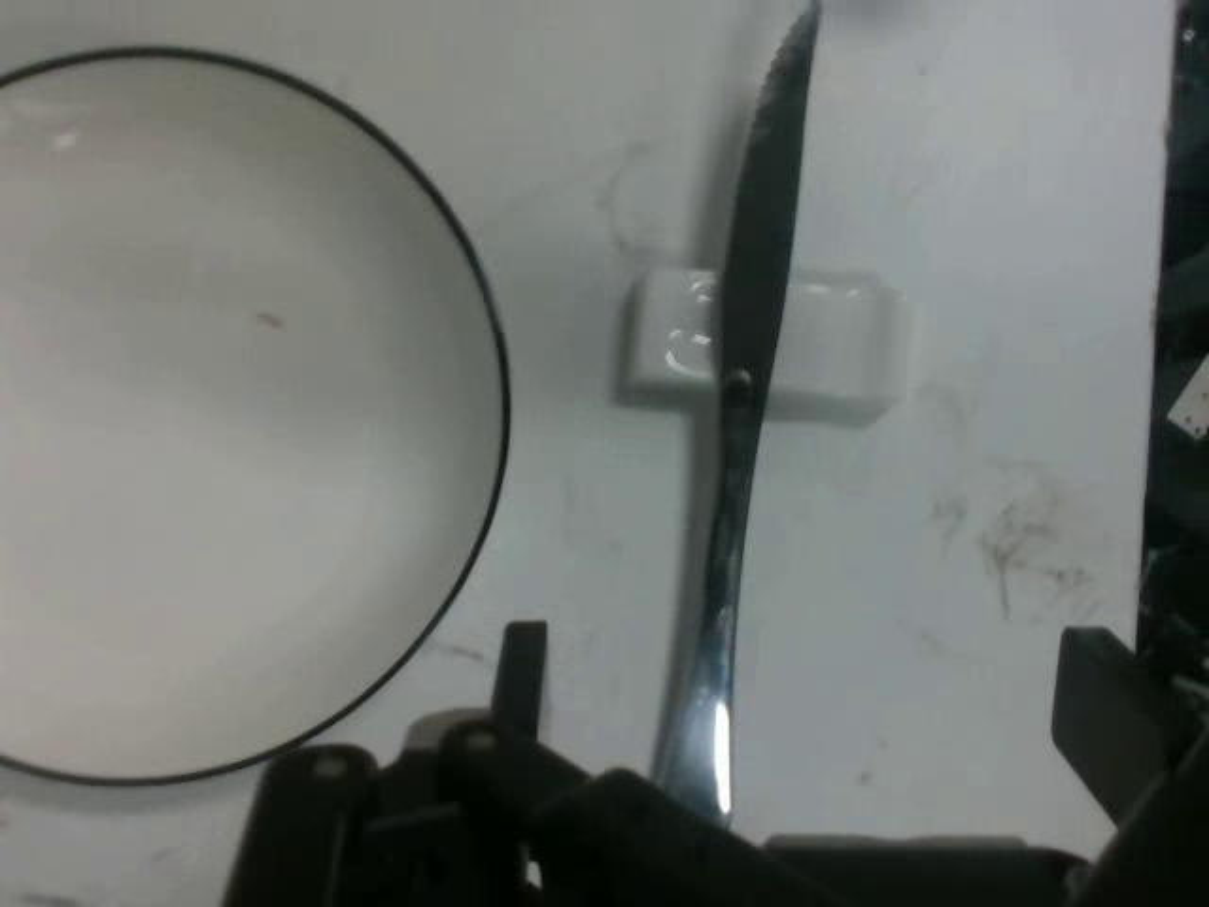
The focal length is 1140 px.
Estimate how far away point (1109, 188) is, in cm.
31.8
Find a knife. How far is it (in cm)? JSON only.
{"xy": [694, 773], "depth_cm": 29.7}
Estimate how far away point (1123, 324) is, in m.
0.32
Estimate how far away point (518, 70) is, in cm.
31.3
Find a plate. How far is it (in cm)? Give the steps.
Position in the image: (254, 367)
Edges: (254, 65), (254, 758)
Apparent size = 758 − 65 = 693 px
Physical size ≈ 17.4 cm
Distance from the camera = focal length × physical size ÷ apparent size = 1140 × 17.4 ÷ 693 = 28.6 cm
